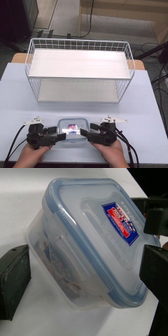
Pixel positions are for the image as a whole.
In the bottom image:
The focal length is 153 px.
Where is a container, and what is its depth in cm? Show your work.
Position in the image: (89, 238)
Endpoints: (51, 181), (137, 306)
Apparent size = sqrt((137 - 51)^2 + (306 - 181)^2) = 152 px
Physical size ≈ 8.8 cm
Distance = focal length * physical size / apparent size = 153 * 8.8 / 152 = 8.9 cm
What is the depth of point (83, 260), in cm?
8.4
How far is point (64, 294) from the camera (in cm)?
12.3
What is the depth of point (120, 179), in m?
0.369
